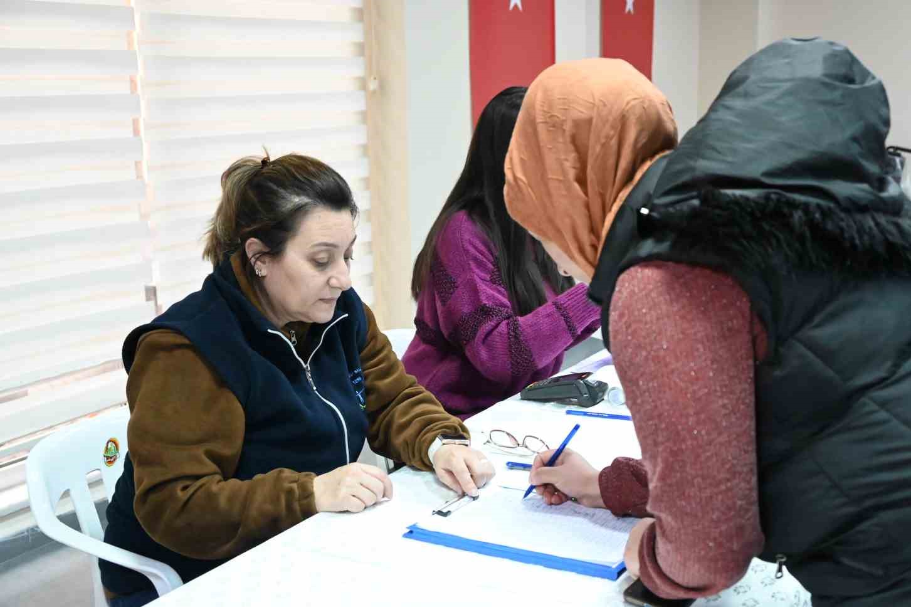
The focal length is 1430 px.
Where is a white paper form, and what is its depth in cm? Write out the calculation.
Pixel: (538, 526)
Opposite edges: (421, 520), (626, 538)
Apparent size = sqrt((626 - 421)^2 + (538 - 520)^2) = 206 px
True size: about 28.4 cm
Distance from the camera = focal length * true size / apparent size = 1430 * 28.4 / 206 = 197.1 cm
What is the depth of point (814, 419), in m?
1.531
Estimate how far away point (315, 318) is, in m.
2.234
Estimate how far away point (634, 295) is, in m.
1.534
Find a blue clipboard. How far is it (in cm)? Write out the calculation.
Pixel: (516, 554)
Opposite edges: (404, 532), (621, 572)
Apparent size = sqrt((621 - 404)^2 + (572 - 532)^2) = 221 px
True size: about 29.1 cm
Distance from the camera = focal length * true size / apparent size = 1430 * 29.1 / 221 = 188.3 cm
